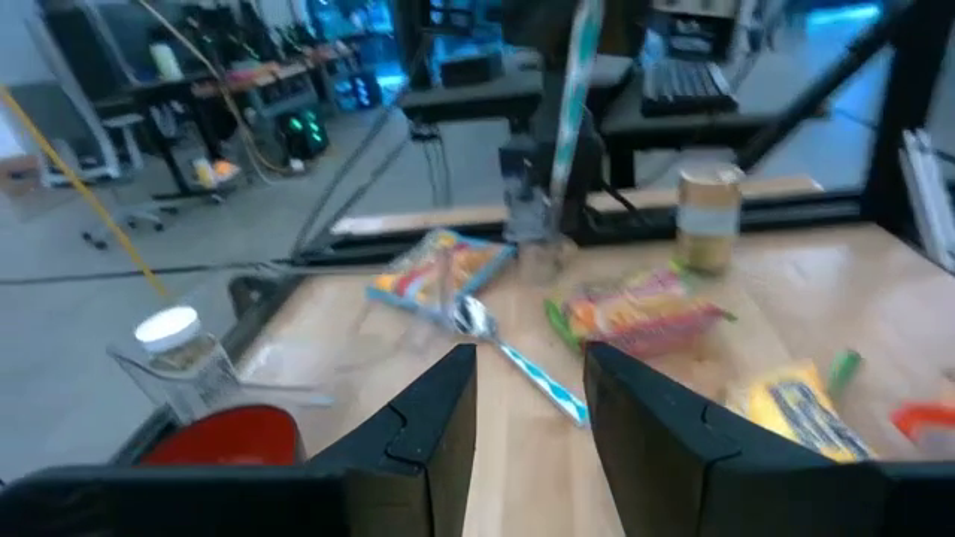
Should an alarm that triggers when the striped handle near column 564, row 400 is left of the gripper in the camera view stay silent?
yes
Turning the photo upside down by spinning it 180 degrees, on which side would the red bowl near column 246, row 434 appear, left or right?
right
